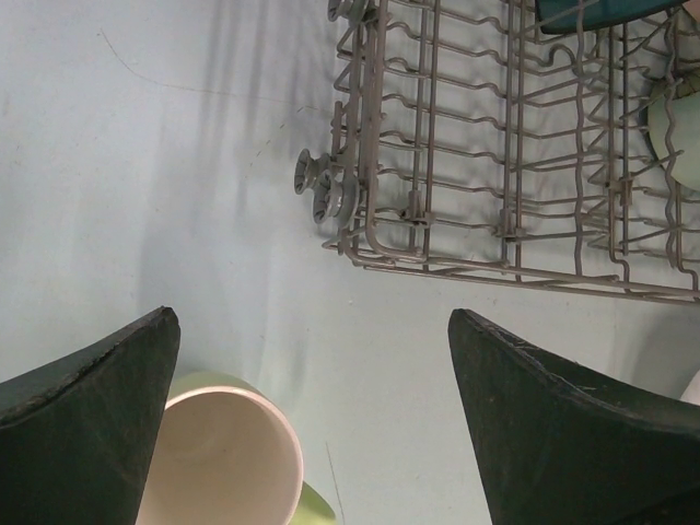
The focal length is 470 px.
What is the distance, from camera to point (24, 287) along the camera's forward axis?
10.51 inches

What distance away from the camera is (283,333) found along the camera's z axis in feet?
1.058

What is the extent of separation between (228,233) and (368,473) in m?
0.196

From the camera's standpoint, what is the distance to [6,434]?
0.065 m

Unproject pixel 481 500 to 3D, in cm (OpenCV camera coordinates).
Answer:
(10.1, 18.4, 36.8)

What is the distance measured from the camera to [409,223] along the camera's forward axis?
0.356m

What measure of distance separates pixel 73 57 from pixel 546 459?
0.336 metres

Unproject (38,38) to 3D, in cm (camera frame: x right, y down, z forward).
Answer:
(-19.6, -14.1, 28.1)

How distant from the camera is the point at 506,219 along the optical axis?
38.9 centimetres

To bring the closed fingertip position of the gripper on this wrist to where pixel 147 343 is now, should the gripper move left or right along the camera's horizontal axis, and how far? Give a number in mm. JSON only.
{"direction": "left", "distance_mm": 40}

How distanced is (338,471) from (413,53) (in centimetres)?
32.2

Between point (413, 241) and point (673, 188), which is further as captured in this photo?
point (673, 188)

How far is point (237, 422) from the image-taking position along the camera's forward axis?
0.276 metres

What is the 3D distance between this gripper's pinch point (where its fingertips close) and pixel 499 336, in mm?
59

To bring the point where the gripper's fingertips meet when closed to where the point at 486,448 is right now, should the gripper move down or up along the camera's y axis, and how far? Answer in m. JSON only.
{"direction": "down", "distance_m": 0.028}

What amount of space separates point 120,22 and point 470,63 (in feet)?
0.885

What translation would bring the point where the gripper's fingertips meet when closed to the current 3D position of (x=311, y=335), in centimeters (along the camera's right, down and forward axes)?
(-1.5, 3.3, 18.1)

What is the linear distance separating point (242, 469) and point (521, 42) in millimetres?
402

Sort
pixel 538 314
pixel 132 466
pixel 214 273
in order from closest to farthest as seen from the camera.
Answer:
pixel 132 466 < pixel 214 273 < pixel 538 314

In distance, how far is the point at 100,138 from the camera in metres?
0.289

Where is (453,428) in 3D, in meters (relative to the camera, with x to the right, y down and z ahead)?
(0.078, 0.127, 0.364)

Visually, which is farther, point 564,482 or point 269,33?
point 269,33

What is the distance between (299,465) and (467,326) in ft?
0.403

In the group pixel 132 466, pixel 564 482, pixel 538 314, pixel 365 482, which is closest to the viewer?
pixel 564 482

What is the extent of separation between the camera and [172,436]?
11.06 inches

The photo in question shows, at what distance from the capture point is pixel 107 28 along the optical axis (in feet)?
0.973

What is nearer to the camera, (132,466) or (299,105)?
(132,466)
